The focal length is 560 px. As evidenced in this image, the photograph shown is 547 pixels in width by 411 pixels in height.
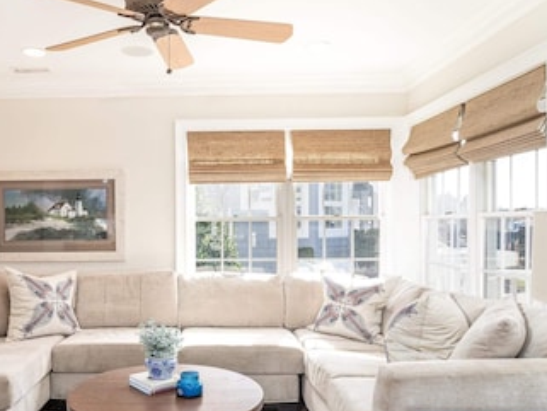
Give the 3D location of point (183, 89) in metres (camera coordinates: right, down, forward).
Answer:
(-0.78, -0.98, 4.76)

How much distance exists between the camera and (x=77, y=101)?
4.67 meters

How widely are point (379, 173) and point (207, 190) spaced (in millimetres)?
1454

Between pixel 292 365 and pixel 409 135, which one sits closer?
pixel 292 365

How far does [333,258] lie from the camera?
4.99 m

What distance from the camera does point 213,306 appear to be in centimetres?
436

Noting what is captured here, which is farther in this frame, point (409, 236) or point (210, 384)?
point (409, 236)

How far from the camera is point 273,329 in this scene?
14.0 ft

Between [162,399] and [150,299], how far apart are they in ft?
6.02

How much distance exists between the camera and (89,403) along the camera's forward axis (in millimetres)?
2415

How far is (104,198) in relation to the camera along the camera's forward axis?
4.65 metres

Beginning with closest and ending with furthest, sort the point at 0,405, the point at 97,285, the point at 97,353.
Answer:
the point at 0,405
the point at 97,353
the point at 97,285

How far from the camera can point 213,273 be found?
4.64 m

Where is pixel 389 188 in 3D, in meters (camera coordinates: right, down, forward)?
(0.97, -0.14, 5.02)

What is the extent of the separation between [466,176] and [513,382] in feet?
7.03

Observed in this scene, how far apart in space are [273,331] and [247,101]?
6.42ft

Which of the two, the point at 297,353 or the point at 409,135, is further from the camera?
the point at 409,135

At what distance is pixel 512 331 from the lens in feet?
7.89

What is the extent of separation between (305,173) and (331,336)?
1.44m

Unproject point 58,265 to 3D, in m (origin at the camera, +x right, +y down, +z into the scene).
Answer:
(-1.85, 0.51, 4.61)

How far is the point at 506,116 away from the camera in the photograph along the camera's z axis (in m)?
3.25

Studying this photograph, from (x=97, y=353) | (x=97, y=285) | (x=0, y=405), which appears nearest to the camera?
(x=0, y=405)

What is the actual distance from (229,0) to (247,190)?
205 centimetres
